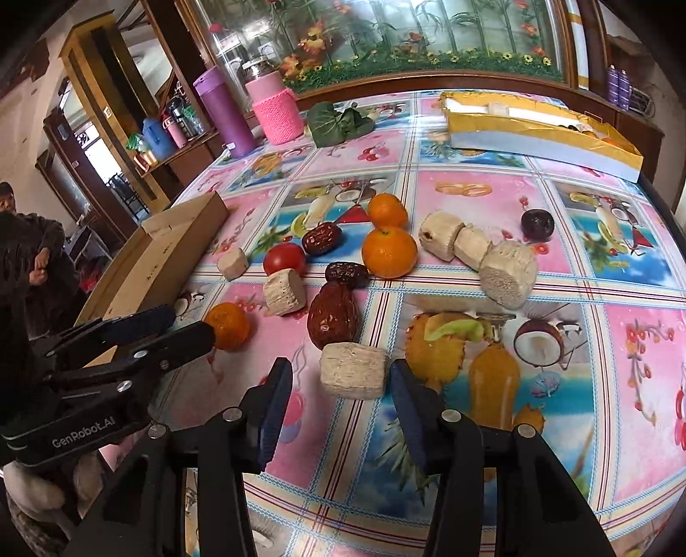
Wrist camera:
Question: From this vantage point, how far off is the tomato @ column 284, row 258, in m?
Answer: 0.180 m

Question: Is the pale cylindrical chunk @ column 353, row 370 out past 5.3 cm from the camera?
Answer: yes

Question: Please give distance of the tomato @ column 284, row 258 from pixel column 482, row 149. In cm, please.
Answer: 26.3 cm

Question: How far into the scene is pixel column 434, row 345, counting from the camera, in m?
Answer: 0.136 m

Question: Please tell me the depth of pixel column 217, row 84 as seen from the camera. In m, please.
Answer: 0.350 m

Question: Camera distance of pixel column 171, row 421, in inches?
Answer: 5.9 in

